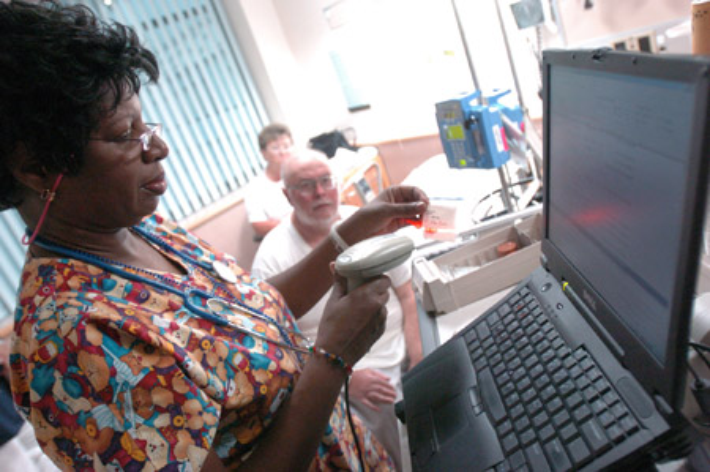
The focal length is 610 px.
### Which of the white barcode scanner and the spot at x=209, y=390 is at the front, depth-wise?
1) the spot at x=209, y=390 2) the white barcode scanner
1) the spot at x=209, y=390

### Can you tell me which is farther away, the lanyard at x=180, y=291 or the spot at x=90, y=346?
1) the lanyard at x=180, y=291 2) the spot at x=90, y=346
1) the lanyard at x=180, y=291

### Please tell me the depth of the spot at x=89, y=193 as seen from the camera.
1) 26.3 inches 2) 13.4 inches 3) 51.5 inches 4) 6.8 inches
1) 26.3 inches

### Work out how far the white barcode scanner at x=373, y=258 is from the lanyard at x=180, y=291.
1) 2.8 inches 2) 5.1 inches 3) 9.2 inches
3) 9.2 inches

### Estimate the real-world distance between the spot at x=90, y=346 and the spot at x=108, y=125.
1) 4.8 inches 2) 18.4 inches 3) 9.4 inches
3) 9.4 inches

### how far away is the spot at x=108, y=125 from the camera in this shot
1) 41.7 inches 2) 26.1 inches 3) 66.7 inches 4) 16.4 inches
2) 26.1 inches

